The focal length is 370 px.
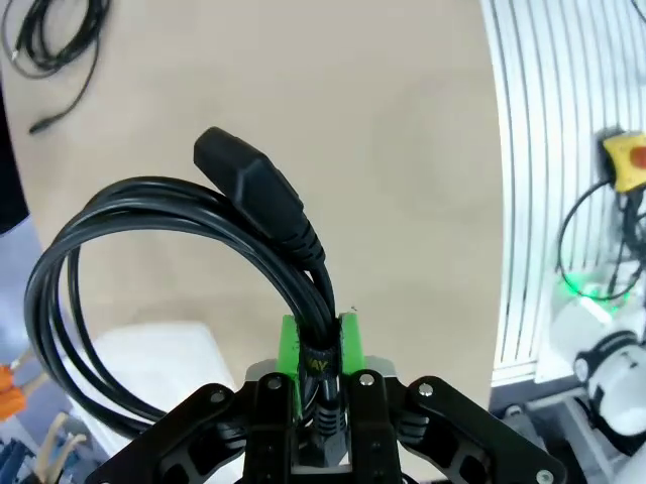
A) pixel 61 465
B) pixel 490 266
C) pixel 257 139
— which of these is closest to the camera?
pixel 257 139

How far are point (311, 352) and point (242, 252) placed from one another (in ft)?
0.152

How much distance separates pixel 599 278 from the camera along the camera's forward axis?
0.507 m

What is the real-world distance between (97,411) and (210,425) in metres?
0.104

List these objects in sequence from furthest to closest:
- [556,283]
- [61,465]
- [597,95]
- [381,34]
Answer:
[61,465] → [556,283] → [597,95] → [381,34]

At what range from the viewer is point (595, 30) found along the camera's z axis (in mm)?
373

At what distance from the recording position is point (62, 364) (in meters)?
0.140

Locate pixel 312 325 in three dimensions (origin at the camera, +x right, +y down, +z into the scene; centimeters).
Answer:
(-0.4, 2.8, 13.2)

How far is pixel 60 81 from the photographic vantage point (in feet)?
1.077

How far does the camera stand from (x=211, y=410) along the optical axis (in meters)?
0.095

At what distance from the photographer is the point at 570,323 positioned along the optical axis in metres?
0.512

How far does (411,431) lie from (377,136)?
0.289 meters

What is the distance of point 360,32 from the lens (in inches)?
11.82

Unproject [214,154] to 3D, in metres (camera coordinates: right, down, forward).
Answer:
(-0.033, -0.029, 0.107)

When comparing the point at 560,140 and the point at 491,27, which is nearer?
the point at 491,27

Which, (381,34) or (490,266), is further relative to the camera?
(490,266)

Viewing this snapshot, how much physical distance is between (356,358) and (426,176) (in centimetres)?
27.1

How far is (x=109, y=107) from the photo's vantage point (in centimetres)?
34.0

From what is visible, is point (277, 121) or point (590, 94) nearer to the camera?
point (277, 121)

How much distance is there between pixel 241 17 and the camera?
0.986ft

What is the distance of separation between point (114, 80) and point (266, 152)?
0.650 ft

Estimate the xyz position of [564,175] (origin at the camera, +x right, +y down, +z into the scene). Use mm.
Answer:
(371, -112, 469)

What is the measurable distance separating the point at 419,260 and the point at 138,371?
1.374 feet
